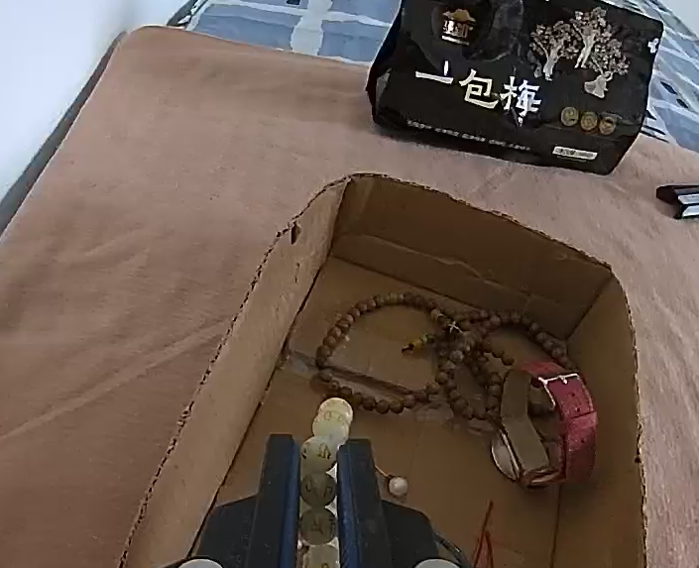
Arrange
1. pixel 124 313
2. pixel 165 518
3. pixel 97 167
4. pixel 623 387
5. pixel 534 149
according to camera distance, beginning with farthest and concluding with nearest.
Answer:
pixel 534 149 → pixel 97 167 → pixel 124 313 → pixel 623 387 → pixel 165 518

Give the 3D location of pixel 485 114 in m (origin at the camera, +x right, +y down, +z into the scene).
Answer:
(0.110, -0.137, 0.474)

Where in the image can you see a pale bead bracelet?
(319,499)

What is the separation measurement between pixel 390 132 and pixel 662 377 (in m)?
0.28

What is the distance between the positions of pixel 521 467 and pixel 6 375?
0.25 m

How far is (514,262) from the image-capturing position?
335 millimetres

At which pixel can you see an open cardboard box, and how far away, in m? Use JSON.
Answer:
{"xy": [213, 390], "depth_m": 0.221}

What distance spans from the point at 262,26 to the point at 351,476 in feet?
2.12

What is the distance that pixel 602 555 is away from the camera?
0.721 ft

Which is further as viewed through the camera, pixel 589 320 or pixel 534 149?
pixel 534 149

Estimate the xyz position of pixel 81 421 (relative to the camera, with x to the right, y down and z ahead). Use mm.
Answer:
(-122, 63, 255)

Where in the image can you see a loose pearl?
[397,486]

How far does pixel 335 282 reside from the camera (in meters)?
0.34

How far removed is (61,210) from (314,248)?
0.536 ft

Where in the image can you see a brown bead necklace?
(411, 360)

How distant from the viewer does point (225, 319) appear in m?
0.32

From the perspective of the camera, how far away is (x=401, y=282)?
1.174ft

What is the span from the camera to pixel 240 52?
53.3cm

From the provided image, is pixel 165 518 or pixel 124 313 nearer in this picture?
pixel 165 518

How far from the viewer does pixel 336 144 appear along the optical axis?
0.46 m

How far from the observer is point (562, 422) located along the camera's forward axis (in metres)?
0.24

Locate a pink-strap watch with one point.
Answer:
(550, 429)
